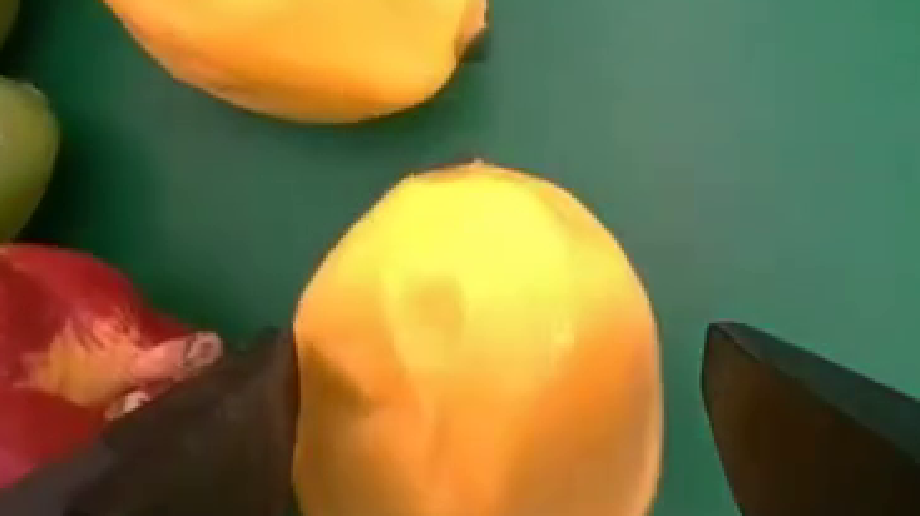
Along the gripper's own axes, the yellow lemon near (480,404) is offset from the fingertips by 0.1 in left, 0.1 in down and 0.2 in back.
